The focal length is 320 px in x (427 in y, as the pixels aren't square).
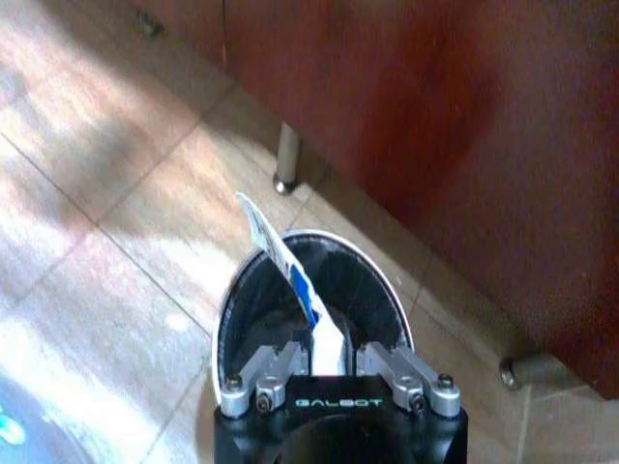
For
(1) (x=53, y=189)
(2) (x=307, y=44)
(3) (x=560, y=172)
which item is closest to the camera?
(3) (x=560, y=172)

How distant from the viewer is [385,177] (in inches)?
19.93

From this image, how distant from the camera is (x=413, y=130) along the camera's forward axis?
17.18 inches

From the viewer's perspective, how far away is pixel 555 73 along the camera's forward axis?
1.035 ft

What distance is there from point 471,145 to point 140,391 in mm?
598

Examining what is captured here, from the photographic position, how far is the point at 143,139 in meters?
0.723

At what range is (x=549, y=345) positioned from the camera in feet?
1.663

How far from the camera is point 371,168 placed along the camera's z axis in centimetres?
51.2

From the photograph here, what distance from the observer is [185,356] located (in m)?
0.579

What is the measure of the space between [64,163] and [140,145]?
150 mm

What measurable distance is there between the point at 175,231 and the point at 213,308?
153 millimetres

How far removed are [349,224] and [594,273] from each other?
0.449 m

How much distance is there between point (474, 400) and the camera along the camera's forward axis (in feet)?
2.166

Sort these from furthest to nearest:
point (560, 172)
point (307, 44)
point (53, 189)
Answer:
point (53, 189), point (307, 44), point (560, 172)

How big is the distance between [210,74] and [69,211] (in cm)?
41.3

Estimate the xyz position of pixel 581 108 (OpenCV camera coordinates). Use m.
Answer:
(0.277, -0.101, 0.319)

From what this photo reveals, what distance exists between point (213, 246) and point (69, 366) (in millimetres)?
290

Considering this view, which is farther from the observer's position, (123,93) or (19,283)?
(123,93)

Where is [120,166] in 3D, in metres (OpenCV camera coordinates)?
(-0.423, -0.121, 0.687)

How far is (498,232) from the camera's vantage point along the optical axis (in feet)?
1.469

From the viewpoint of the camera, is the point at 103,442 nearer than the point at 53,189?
Yes

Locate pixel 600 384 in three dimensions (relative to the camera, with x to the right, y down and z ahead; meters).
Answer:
(0.454, 0.171, 0.492)

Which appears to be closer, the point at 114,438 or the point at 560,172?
the point at 560,172
